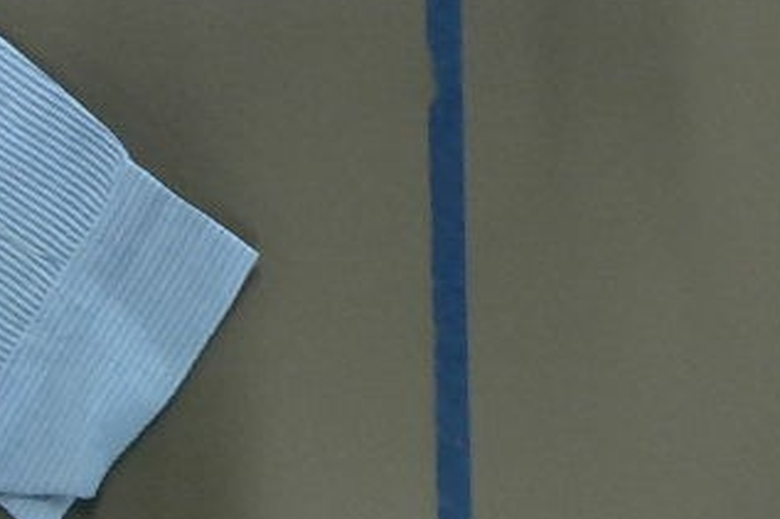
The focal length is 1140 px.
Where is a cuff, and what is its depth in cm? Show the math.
Location: (116, 335)
Edge pixels: (22, 494), (194, 206)
Size in the image = √((194 − 22)² + (494 − 206)²) = 335 px
Physical size ≈ 9.3 cm
Depth = focal length × physical size ÷ size in the image = 1140 × 9.3 ÷ 335 = 31.6 cm
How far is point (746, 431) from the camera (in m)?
0.319
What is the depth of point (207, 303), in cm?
31.9
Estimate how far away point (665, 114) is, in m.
0.315
